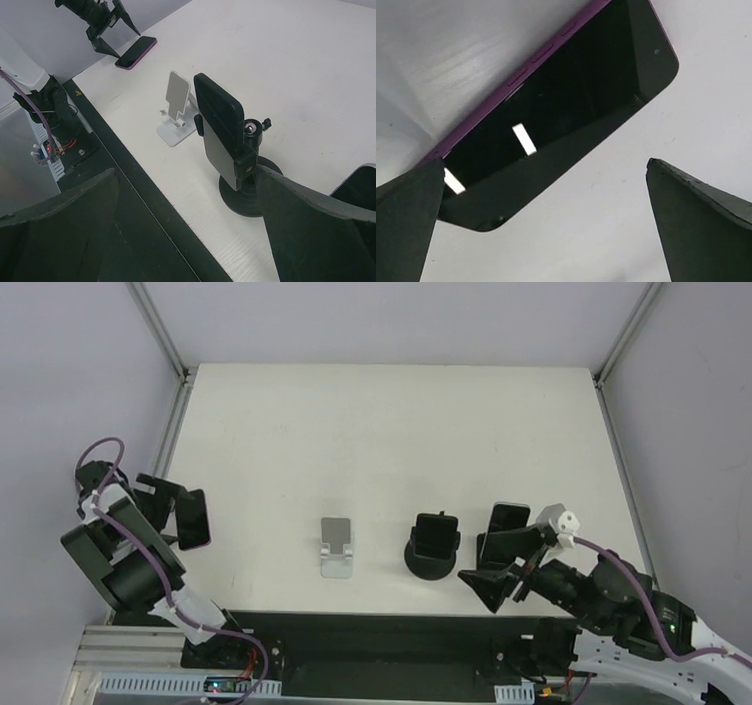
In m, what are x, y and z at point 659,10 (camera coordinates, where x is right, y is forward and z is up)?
(0.046, 0.162, 0.063)

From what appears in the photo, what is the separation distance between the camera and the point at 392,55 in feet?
0.387

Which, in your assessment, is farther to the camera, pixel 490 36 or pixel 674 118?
pixel 674 118

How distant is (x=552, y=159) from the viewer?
0.188 meters

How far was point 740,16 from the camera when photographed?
194 mm

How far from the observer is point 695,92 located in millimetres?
224

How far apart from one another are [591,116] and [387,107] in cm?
9.7

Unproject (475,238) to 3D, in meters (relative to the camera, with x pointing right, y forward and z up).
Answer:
(-0.058, 0.222, -0.064)

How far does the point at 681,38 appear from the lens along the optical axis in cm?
18.3

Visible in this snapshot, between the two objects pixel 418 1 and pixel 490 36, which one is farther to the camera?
pixel 490 36

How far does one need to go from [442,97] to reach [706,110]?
189 millimetres

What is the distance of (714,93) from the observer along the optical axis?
23.8cm

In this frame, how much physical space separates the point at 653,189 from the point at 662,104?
0.091 metres

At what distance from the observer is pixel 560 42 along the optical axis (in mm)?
141

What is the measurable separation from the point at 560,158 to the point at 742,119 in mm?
179

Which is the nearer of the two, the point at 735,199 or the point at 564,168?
the point at 735,199

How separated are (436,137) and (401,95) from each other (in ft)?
0.090

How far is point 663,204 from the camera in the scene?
0.424ft

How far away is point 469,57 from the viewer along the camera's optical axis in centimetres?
13.3

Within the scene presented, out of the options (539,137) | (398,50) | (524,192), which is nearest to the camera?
(398,50)

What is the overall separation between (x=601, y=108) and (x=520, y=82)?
0.168 feet

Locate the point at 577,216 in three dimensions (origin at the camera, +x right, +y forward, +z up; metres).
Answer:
(0.010, 0.265, -0.058)

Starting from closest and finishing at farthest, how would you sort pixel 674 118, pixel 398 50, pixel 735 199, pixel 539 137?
pixel 735 199, pixel 398 50, pixel 539 137, pixel 674 118
